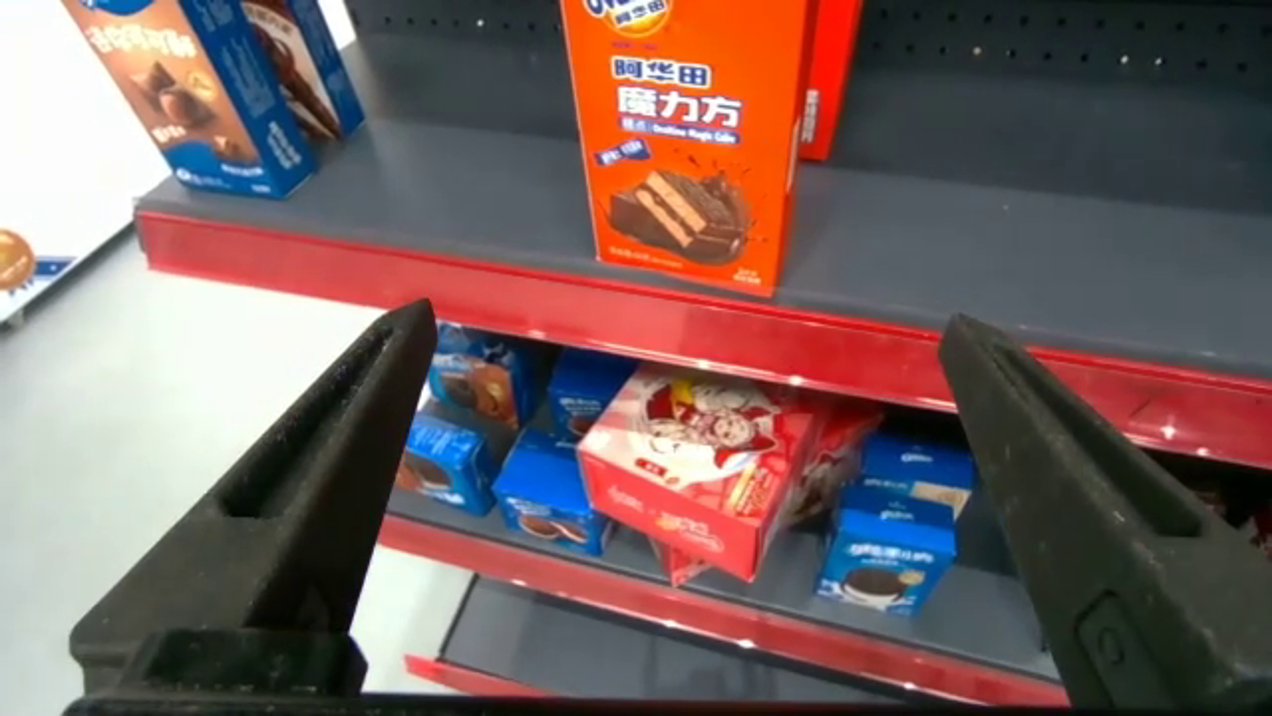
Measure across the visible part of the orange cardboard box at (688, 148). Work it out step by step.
Actual size ≈ 10.0 cm
Edges: (583, 148), (797, 148)
Apparent size = 797 - 583 = 214 px
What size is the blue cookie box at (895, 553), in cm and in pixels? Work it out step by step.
Actual size ≈ 9.7 cm
Edges: (833, 538), (947, 566)
Apparent size = √((947 - 833)² + (566 - 538)²) = 117 px
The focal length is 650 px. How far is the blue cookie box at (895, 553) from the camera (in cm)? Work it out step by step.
Distance = focal length × actual size / apparent size = 650 × 9.7 / 117 = 53.9 cm
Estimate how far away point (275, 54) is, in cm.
44.6
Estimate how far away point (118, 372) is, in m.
1.84
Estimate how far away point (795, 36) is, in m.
0.23
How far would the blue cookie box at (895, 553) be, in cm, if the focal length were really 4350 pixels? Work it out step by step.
Distance = focal length × actual size / apparent size = 4350 × 9.7 / 117 = 360.6 cm
